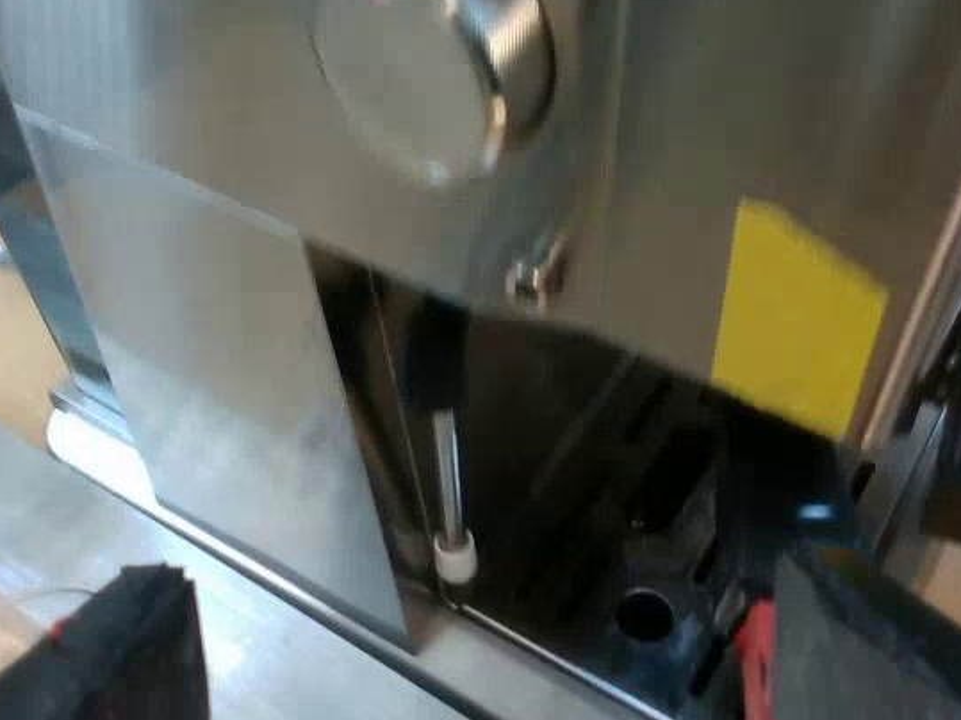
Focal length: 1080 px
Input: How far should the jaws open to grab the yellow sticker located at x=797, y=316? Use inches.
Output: Somewhere near 1.0 in.
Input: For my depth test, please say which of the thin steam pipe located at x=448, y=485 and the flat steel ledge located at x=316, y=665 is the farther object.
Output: It's the flat steel ledge.
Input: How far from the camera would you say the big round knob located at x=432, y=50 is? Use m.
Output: Close to 0.165 m.
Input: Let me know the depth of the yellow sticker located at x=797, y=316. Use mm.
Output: I'd estimate 178 mm.
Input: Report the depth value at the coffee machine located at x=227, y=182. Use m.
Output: Maybe 0.239 m.
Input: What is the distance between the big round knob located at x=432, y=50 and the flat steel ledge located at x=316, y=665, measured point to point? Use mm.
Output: It comes to 235 mm.
